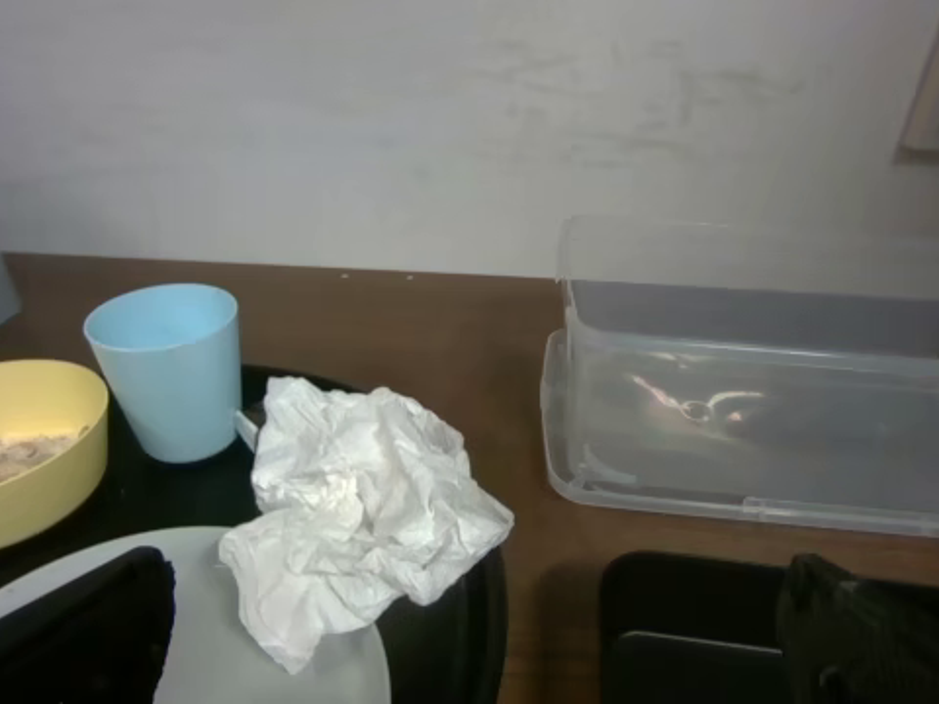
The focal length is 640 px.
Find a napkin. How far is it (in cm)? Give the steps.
Location: (380, 525)
Edge pixels: (230, 568), (451, 427)
Apparent span = sqrt((451 - 230)^2 + (568 - 427)^2) = 262 px
Real span: about 11.4 cm
Depth = focal length * real span / apparent span = 640 * 11.4 / 262 = 27.8 cm
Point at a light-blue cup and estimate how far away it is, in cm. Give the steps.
Location: (161, 331)
Edge pixels: (160, 286), (166, 460)
Apparent span = sqrt((166 - 160)^2 + (460 - 286)^2) = 174 px
Real span: about 10.1 cm
Depth = focal length * real span / apparent span = 640 * 10.1 / 174 = 37.1 cm
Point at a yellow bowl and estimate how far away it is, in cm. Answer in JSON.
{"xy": [32, 397], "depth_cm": 36.4}
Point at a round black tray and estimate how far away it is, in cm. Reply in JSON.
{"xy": [445, 638], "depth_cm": 26.5}
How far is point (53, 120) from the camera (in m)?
0.577
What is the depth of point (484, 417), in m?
0.422
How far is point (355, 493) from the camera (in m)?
0.284
